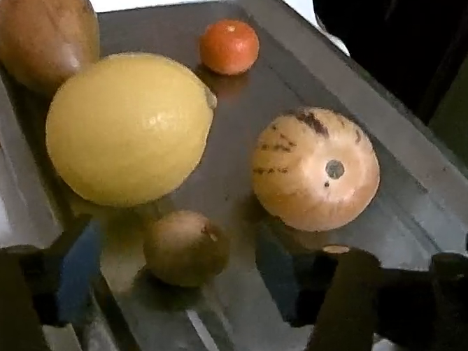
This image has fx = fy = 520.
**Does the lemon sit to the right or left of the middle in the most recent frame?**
left

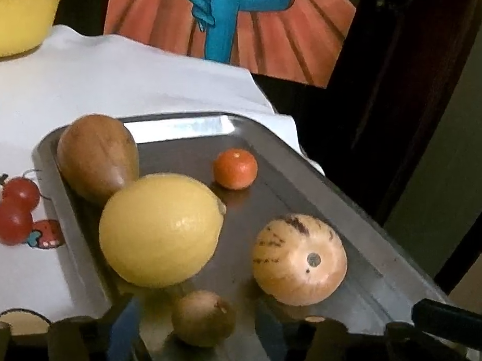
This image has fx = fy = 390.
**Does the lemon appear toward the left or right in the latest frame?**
left

